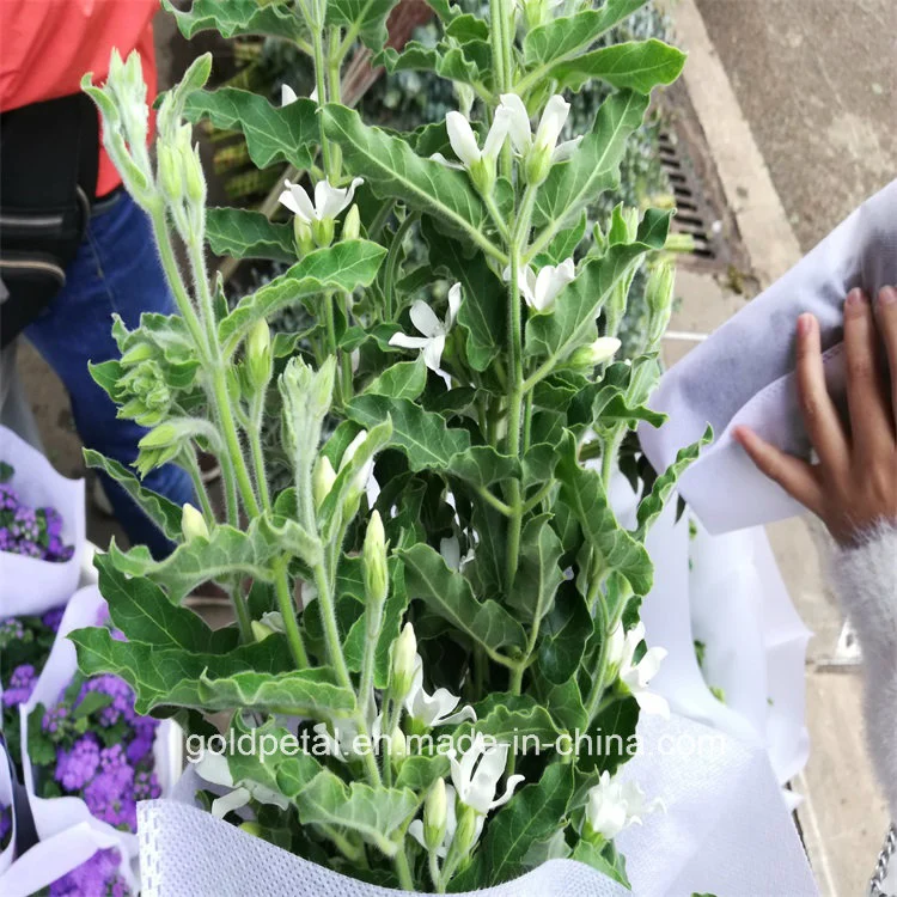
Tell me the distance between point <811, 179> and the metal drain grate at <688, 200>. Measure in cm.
18.4 cm.
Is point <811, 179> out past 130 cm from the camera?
Yes.
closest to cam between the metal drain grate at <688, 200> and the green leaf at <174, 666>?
The green leaf.
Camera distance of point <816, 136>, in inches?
80.3 in.
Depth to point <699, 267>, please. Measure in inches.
78.0 in.
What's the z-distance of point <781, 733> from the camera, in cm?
108.0 cm.
